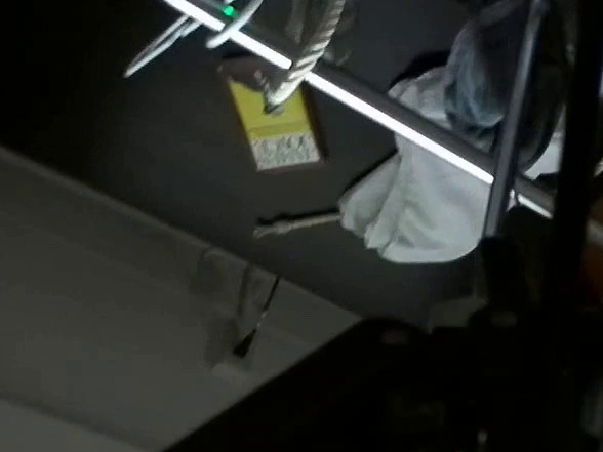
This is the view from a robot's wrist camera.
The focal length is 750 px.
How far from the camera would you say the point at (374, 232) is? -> Around 112.9 cm.
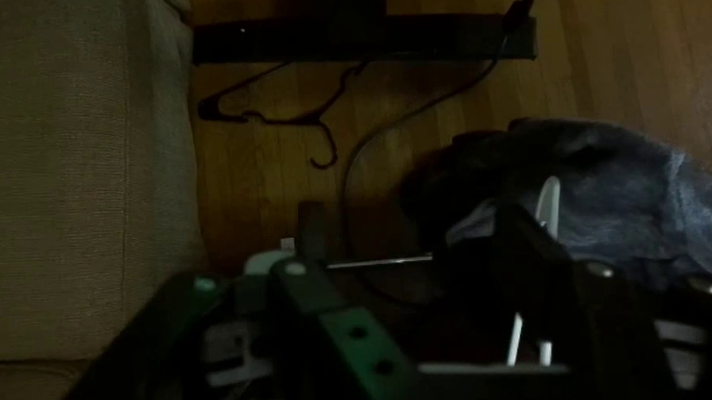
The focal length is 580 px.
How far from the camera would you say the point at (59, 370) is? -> Around 68.8 cm.
